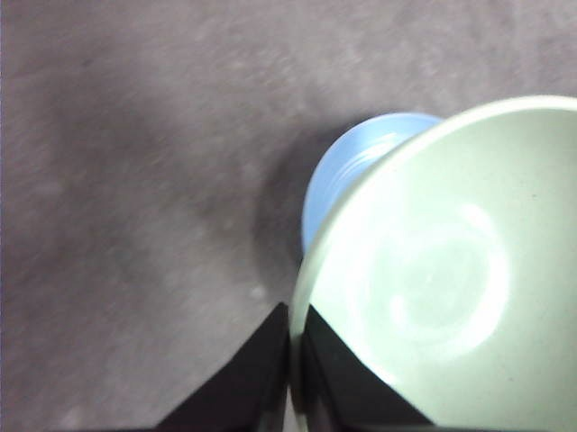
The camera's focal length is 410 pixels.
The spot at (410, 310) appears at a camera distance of 155 mm.
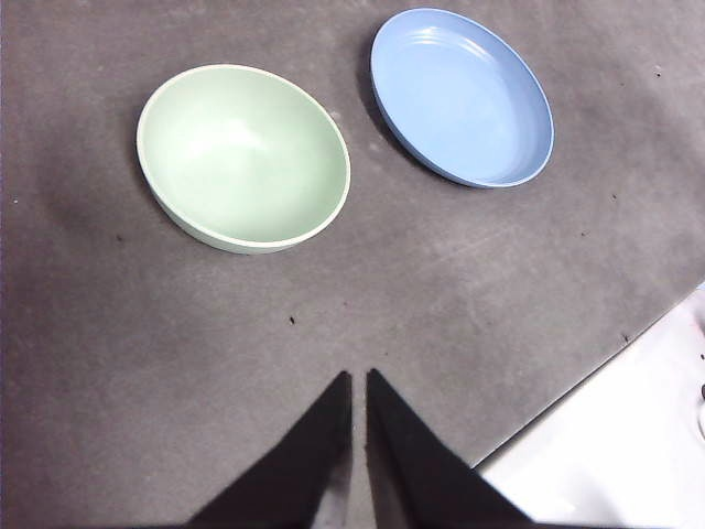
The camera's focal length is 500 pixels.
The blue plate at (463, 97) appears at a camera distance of 504 mm.
